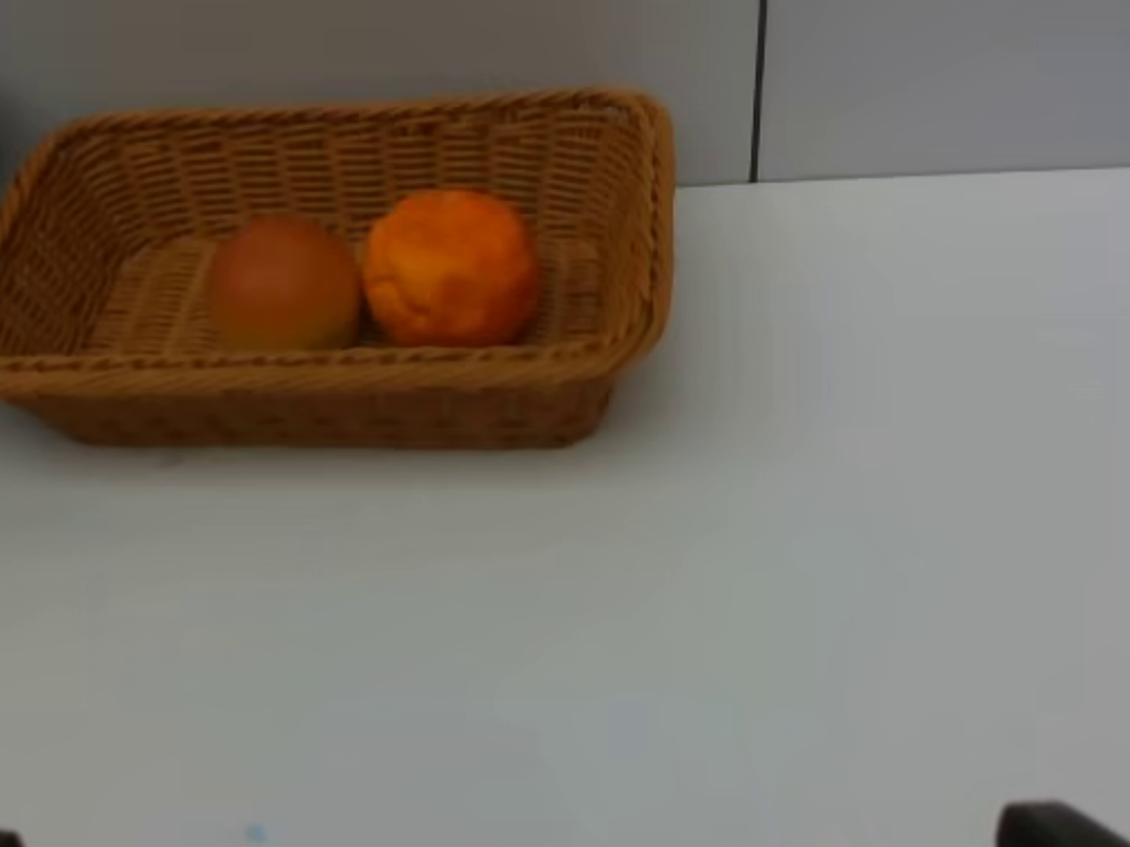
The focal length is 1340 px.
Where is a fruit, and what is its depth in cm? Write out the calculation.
Pixel: (453, 268)
Endpoints: (364, 267), (538, 267)
Apparent span = 538 - 364 = 174 px
Physical span: about 7.2 cm
Depth = focal length * physical span / apparent span = 1340 * 7.2 / 174 = 55.4 cm
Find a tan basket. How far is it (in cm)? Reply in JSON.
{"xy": [72, 317], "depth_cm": 62.1}
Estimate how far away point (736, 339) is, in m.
0.589
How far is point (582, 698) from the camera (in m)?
0.463
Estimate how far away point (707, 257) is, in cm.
63.3
